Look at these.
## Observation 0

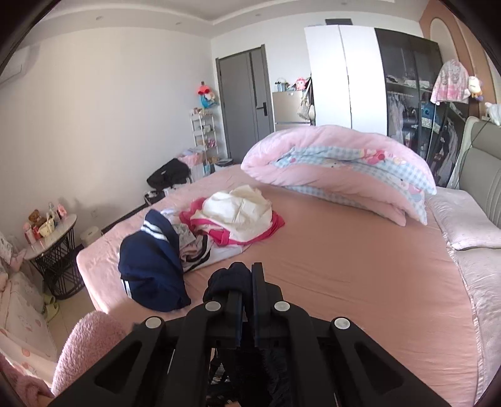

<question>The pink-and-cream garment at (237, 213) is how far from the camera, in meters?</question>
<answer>About 0.65 m.</answer>
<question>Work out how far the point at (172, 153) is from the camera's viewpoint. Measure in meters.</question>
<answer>About 2.32 m.</answer>
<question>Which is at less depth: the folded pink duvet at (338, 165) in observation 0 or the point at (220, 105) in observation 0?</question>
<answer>The folded pink duvet at (338, 165) in observation 0.</answer>
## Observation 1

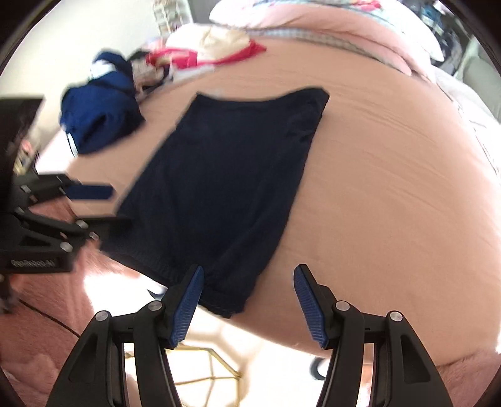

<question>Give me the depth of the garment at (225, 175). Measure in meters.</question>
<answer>About 0.20 m.</answer>
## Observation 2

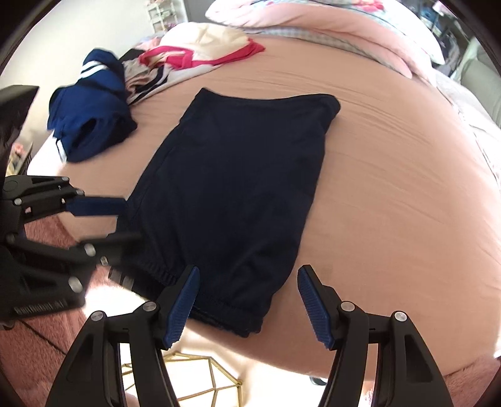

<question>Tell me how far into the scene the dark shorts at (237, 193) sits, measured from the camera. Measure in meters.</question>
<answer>About 0.18 m.</answer>
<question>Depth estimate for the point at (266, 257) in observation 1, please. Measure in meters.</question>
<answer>About 0.16 m.</answer>
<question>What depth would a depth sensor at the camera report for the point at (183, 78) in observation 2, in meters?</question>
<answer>About 0.34 m.</answer>
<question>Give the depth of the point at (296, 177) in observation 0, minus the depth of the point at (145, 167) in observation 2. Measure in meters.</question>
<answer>0.63 m.</answer>
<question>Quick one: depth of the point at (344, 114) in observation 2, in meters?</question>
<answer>About 0.24 m.</answer>
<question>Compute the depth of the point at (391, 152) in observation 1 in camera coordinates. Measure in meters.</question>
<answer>About 0.21 m.</answer>
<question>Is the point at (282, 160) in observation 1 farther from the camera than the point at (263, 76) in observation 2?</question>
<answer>No.</answer>
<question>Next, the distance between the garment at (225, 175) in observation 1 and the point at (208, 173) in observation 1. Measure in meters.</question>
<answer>About 0.02 m.</answer>
